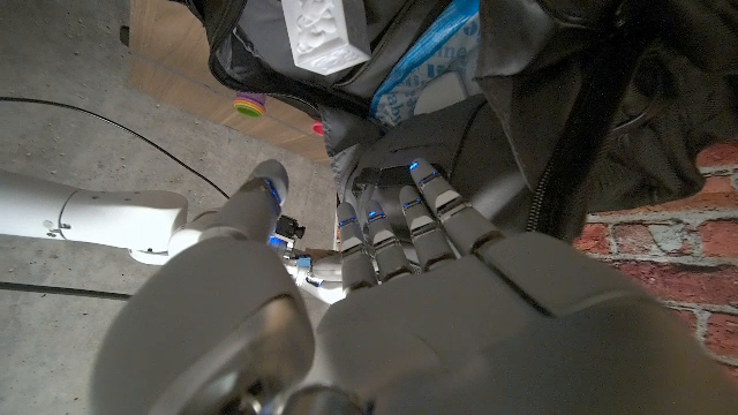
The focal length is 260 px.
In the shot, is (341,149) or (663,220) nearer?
(341,149)

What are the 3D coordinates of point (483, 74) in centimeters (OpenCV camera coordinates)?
(6.7, -7.2, 14.3)

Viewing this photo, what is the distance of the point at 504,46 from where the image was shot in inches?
5.55

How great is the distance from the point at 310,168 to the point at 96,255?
0.639 meters

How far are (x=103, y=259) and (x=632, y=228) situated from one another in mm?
1182

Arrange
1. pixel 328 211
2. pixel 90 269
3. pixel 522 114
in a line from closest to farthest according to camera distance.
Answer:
pixel 522 114 < pixel 90 269 < pixel 328 211

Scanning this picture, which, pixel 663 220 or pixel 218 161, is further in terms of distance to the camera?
pixel 218 161

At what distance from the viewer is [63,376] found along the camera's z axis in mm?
628

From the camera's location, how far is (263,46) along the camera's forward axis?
0.280 m

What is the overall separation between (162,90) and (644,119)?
0.830 meters

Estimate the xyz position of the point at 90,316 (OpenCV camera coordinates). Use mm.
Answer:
(-696, 240, 655)

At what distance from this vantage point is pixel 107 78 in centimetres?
62.1

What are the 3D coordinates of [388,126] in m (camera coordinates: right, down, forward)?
(0.035, -0.115, 0.363)

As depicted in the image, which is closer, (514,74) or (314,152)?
(514,74)

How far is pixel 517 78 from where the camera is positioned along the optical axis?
14.8 cm

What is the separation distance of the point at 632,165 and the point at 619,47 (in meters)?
0.133

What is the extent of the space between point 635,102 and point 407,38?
18.7 cm

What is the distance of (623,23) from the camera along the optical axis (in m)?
0.136

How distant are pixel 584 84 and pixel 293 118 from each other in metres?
0.609

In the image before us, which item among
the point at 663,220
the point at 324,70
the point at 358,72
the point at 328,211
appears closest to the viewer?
the point at 324,70

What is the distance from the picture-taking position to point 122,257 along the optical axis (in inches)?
26.52

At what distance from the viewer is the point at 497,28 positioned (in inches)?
5.40

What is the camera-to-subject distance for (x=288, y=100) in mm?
328
